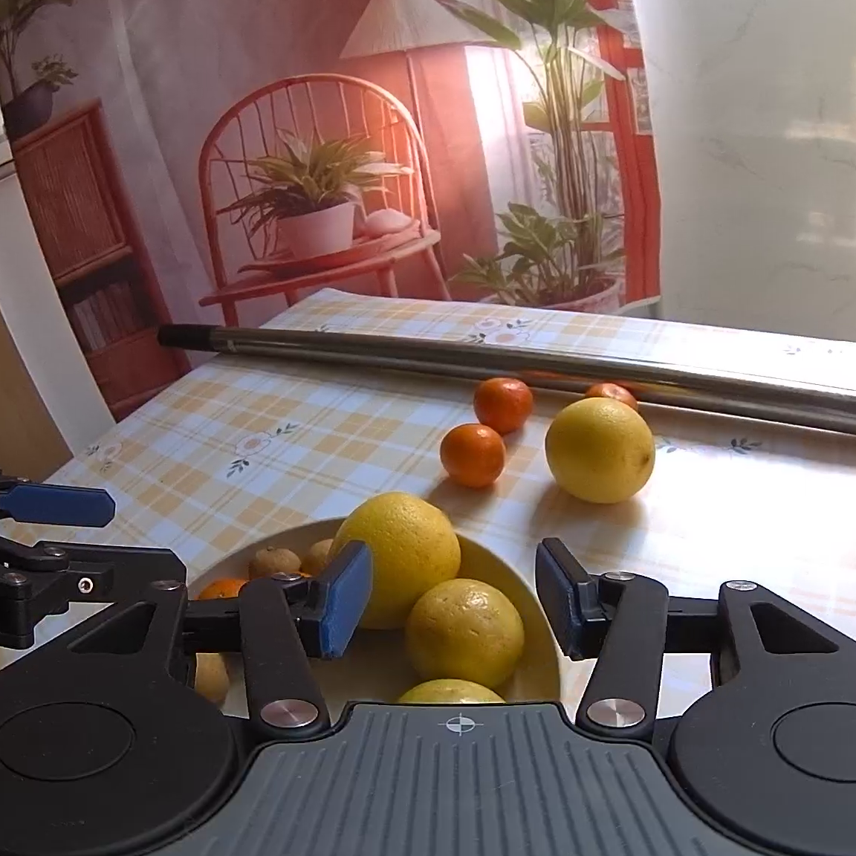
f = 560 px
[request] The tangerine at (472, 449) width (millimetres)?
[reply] Around 37 mm across.
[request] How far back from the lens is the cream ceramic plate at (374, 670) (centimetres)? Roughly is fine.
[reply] Maybe 22 cm.
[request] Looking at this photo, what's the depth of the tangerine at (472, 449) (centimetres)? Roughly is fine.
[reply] It's 31 cm away.
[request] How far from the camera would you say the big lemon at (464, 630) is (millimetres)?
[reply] Approximately 193 mm.
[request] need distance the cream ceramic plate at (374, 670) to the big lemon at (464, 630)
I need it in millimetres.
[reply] Around 59 mm, point to point.
